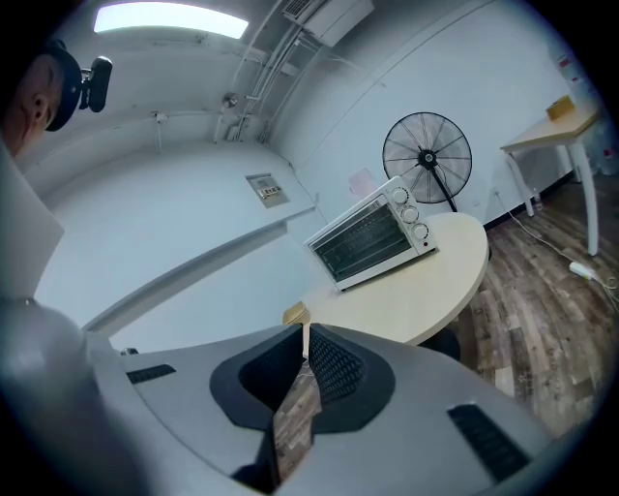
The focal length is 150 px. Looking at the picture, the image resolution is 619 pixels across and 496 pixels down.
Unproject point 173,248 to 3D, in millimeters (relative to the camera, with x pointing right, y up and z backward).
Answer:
(-1095, 25, -936)

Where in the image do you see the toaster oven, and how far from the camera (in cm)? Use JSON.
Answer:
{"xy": [372, 235], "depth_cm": 47.3}

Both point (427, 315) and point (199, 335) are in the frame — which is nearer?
point (427, 315)

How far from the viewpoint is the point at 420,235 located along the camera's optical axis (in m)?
0.371

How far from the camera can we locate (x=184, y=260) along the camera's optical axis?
96.2 cm

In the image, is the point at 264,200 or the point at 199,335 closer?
the point at 199,335

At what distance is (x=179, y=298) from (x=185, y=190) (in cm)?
103.6

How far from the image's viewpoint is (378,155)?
142.8 centimetres

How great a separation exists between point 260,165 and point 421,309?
2.327 meters

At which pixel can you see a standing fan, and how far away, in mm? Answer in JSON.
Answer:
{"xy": [426, 160], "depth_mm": 905}

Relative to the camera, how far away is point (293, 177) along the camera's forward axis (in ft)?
7.097

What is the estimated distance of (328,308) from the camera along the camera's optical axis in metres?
0.555

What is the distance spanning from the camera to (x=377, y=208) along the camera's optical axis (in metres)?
0.421

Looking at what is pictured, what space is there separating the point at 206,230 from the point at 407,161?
189.3 centimetres

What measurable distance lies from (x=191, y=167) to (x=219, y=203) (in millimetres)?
622

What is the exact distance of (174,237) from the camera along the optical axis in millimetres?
965

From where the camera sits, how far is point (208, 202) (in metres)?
1.254

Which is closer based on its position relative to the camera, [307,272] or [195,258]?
[195,258]

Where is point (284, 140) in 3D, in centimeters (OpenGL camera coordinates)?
(-38.5, 179.5, -202.5)
